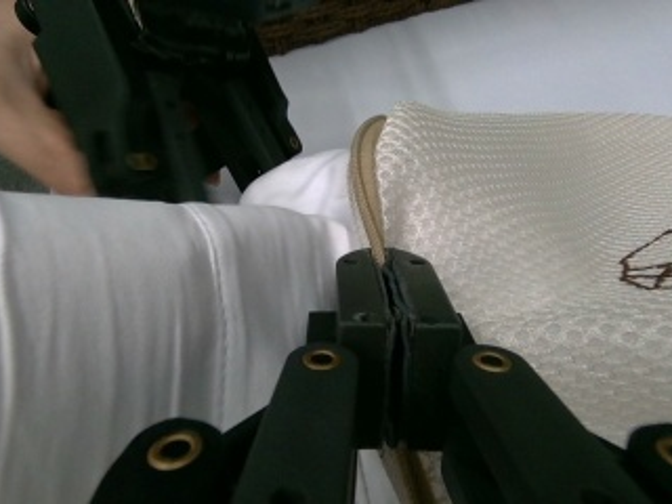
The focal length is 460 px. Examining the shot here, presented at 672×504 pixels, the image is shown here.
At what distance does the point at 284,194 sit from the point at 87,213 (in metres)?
0.068

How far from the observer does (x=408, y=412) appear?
0.082 m

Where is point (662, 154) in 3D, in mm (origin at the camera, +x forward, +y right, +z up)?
(243, 175, 52)

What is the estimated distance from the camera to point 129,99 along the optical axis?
0.131 m

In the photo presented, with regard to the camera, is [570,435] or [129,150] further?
[129,150]

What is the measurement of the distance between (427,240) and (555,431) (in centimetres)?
11.2

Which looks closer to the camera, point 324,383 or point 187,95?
point 324,383

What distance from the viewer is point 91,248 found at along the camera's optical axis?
0.371 ft

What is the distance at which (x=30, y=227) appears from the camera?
0.353ft

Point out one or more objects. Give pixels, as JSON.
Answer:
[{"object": "mesh bag", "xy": [582, 229]}]

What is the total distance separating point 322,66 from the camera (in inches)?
11.59

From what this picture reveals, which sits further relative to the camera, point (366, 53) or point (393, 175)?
point (366, 53)

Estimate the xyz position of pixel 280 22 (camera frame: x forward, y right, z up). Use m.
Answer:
(0.284, -0.035, 0.144)

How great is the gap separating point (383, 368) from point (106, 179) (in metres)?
0.102

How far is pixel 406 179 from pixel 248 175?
62 mm

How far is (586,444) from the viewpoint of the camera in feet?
0.184

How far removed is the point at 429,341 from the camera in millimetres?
80

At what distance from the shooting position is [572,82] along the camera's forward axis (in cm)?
25.6
